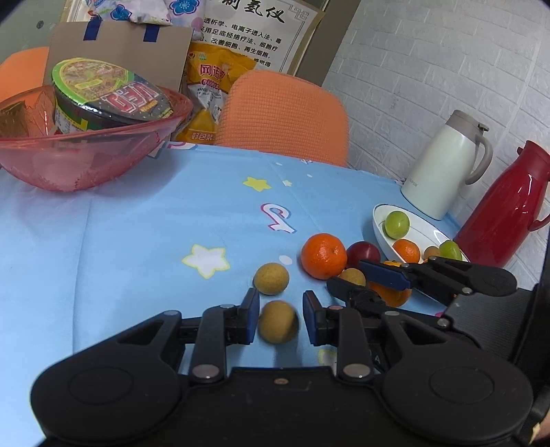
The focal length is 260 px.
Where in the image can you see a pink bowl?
[86, 151]

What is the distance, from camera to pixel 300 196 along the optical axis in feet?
1.147

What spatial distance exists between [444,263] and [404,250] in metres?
0.095

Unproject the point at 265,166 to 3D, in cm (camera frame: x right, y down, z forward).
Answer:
(-2.7, -10.9, 39.0)

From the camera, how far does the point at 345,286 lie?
19.2cm

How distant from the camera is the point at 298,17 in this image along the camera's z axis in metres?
0.707

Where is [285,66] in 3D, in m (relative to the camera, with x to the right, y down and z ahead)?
(0.011, -0.681, 0.867)

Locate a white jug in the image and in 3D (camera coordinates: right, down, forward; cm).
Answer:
[443,165], at (34.5, -15.2, 45.8)

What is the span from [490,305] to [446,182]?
44.0 centimetres

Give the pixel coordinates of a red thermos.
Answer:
[509,203]

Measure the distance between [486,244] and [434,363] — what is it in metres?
0.477

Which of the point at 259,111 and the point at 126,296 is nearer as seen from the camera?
the point at 126,296

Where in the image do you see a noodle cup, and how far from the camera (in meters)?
(110, 93), 0.183 meters

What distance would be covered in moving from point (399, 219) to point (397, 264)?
127mm

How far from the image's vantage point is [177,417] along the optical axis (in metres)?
0.042

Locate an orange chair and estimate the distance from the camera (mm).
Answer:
(285, 117), 528 mm

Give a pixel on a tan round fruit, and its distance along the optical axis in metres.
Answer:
(277, 322), 0.152 metres

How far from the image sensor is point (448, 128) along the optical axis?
0.442 meters

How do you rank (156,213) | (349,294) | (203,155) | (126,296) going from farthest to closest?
(203,155), (156,213), (349,294), (126,296)

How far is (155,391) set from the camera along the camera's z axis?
0.157 feet

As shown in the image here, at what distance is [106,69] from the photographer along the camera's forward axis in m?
0.203

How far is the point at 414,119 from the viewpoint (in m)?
0.622

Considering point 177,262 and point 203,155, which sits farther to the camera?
point 203,155
